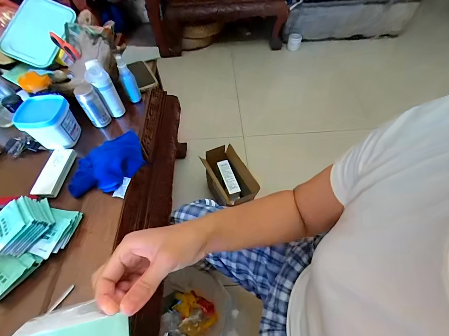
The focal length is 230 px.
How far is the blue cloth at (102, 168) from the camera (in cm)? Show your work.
Edge pixels: (71, 194), (139, 139)
Real size: about 19.8 cm
Apparent size = sqrt((139 - 71)^2 + (194 - 139)^2) = 87 px
Depth = focal length * real size / apparent size = 230 * 19.8 / 87 = 52.3 cm
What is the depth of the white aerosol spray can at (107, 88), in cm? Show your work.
Edge pixels: (85, 62), (123, 114)
Real size: about 16.0 cm
Apparent size = sqrt((123 - 85)^2 + (114 - 62)^2) = 64 px
Depth = focal length * real size / apparent size = 230 * 16.0 / 64 = 57.5 cm
